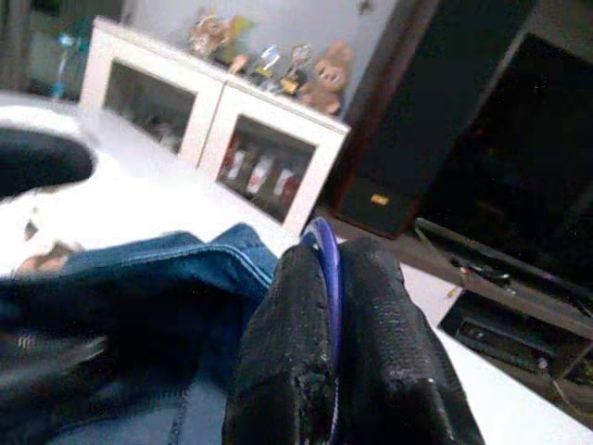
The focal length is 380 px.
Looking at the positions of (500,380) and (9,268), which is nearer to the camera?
(9,268)

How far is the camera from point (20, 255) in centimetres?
31.3

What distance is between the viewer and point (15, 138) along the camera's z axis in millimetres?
129

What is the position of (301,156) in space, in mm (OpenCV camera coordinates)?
(10, -183, 1102)

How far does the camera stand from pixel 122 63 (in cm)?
101.4

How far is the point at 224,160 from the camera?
3.642 feet

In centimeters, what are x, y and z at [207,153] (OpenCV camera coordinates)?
(-26.5, -18.9, 108.9)

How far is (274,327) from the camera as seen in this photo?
6.2cm

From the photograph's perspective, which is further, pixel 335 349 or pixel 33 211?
pixel 33 211

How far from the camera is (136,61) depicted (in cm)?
99.7

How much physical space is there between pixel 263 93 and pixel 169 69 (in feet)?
0.855

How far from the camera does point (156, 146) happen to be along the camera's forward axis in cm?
79.6

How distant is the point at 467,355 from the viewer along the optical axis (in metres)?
0.546

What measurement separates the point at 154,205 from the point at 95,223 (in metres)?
0.116

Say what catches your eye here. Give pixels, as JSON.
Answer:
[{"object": "thin purple plastic hanger", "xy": [326, 268]}]

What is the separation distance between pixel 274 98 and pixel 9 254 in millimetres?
817

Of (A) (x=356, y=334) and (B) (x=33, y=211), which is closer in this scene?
(A) (x=356, y=334)
